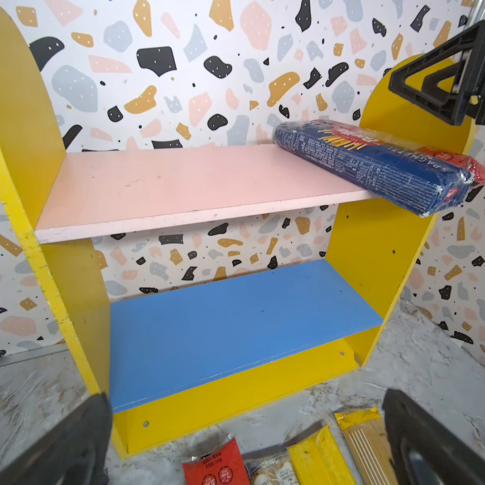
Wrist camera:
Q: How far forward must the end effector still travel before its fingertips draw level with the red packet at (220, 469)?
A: 165 millimeters
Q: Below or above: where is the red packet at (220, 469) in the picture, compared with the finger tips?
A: below
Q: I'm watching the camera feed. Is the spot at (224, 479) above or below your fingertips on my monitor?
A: below
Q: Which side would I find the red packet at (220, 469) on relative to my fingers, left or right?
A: left
